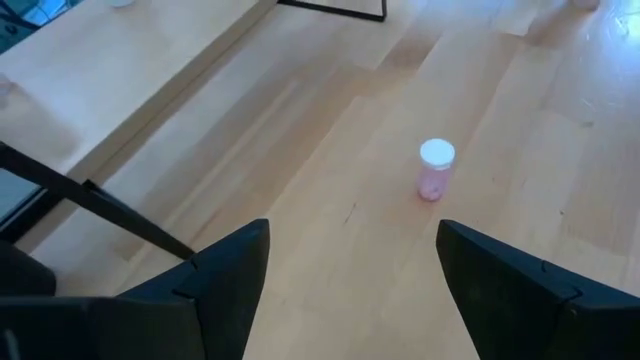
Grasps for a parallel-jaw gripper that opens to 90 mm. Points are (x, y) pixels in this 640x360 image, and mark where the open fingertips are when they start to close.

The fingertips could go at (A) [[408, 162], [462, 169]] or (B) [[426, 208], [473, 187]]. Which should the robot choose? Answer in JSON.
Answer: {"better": "A", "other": "slips"}

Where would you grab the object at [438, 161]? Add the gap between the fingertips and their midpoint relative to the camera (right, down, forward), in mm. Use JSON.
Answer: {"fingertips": [[405, 169], [462, 179]], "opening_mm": 47, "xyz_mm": [95, -8, 279]}

